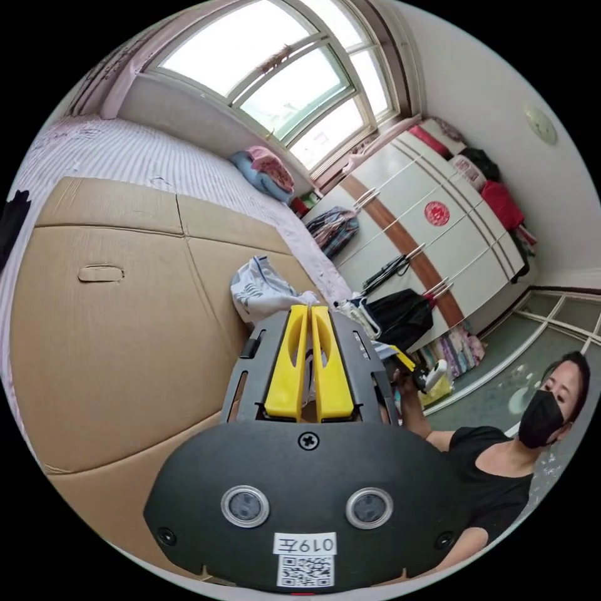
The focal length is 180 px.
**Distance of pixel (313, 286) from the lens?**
1.42 m

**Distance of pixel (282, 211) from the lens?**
2.27 m

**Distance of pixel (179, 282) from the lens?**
0.53 m

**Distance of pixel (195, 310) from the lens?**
0.52 m

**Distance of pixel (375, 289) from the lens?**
3.19 m

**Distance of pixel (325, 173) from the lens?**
3.61 m

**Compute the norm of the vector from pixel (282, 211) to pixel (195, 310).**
2.19 m

